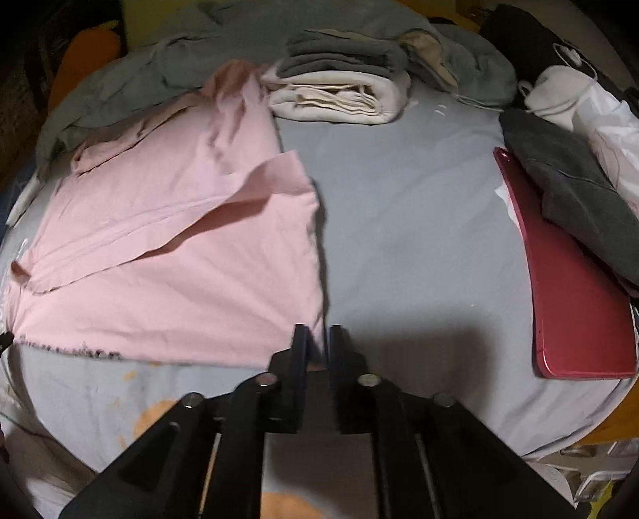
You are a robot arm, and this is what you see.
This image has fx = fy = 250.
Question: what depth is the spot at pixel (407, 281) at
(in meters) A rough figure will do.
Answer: approximately 0.13 meters

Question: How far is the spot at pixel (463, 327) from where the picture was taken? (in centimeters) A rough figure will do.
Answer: approximately 12 centimeters

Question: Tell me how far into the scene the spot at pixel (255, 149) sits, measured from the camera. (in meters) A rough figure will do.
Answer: approximately 0.20 meters

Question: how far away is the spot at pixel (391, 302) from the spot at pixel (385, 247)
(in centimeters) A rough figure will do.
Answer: approximately 4 centimeters

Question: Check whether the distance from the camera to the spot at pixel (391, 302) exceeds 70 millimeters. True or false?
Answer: true

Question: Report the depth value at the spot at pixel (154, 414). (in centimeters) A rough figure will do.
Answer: approximately 10 centimeters

